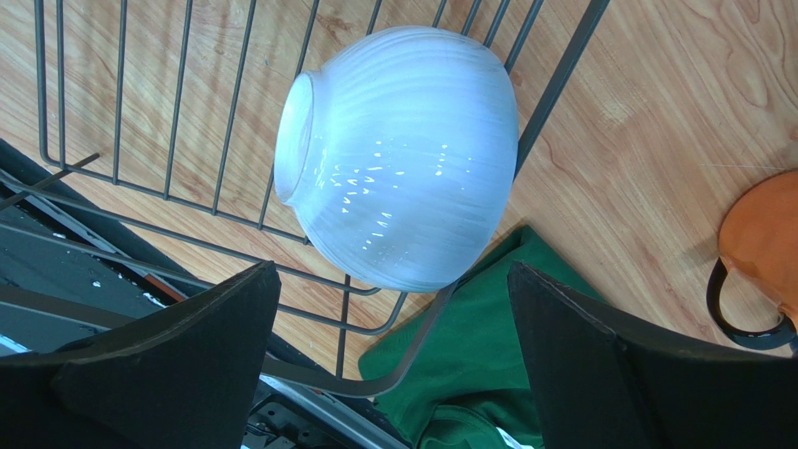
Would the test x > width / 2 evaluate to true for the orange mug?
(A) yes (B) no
A
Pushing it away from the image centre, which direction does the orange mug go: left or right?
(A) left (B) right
B
